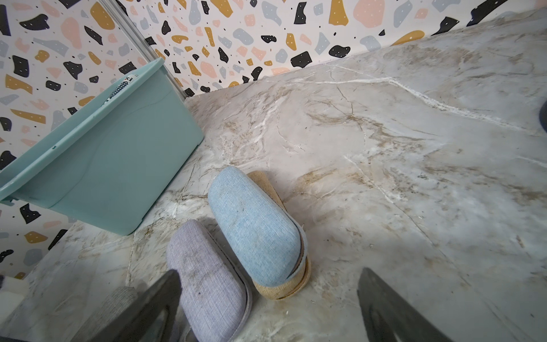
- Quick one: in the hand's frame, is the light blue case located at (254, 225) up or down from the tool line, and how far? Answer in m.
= down by 0.038
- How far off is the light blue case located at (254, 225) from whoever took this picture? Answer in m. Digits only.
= 0.182
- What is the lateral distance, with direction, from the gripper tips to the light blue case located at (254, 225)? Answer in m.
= left by 0.016
